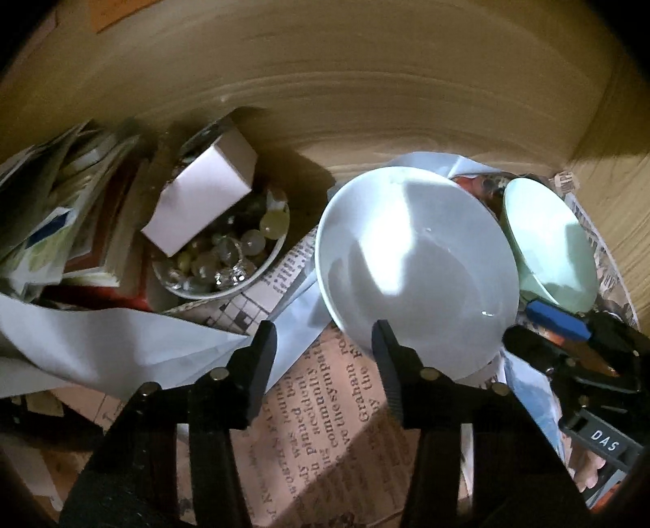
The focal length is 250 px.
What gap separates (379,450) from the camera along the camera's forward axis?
12.5cm

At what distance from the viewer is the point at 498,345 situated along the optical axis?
0.118 m

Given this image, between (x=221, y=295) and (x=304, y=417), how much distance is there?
9.4cm

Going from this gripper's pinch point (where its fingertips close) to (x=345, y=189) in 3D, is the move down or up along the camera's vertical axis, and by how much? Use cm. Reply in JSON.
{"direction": "up", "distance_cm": 8.1}

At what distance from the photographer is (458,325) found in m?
0.155

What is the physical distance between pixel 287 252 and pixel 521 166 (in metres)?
0.311

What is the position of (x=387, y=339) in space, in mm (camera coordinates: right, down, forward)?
(27, 32, 99)

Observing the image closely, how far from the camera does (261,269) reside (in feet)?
0.486

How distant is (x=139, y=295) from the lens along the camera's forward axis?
0.434 feet

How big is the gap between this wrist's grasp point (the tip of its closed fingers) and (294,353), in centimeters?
4.1

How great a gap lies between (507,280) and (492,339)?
46mm

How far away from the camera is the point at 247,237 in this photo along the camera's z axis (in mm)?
150

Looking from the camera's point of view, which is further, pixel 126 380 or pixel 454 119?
pixel 454 119

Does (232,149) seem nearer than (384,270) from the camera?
Yes

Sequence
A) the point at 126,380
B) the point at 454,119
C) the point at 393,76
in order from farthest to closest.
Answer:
the point at 454,119
the point at 393,76
the point at 126,380

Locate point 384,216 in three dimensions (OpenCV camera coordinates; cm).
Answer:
(4.5, -3.5, 18.1)

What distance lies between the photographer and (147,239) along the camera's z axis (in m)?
0.134

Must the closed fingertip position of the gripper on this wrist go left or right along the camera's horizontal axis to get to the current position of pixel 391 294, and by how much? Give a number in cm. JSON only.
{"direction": "right", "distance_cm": 4.9}

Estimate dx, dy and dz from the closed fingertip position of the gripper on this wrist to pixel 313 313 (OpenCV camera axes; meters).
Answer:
(-0.008, 0.000, 0.038)

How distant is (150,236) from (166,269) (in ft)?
0.094

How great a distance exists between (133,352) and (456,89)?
318 mm

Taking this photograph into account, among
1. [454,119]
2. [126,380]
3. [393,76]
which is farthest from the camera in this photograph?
[454,119]

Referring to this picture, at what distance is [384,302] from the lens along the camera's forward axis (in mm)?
174

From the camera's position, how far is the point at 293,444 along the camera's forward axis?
128 millimetres

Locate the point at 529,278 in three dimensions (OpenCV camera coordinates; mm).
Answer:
(153, 12, 140)

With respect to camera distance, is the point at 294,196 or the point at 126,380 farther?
the point at 294,196

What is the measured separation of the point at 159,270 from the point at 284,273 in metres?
0.087
